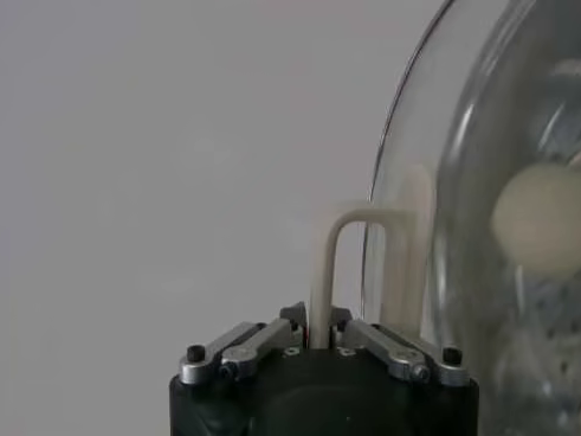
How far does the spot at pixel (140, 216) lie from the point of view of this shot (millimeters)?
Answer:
472mm
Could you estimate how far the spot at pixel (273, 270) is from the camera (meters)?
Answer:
0.498m
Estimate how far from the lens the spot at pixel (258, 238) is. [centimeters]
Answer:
48.6cm
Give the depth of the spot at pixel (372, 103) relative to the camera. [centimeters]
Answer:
45.4cm
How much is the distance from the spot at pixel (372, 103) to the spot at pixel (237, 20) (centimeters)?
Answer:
17.5cm
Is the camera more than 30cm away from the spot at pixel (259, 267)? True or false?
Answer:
true
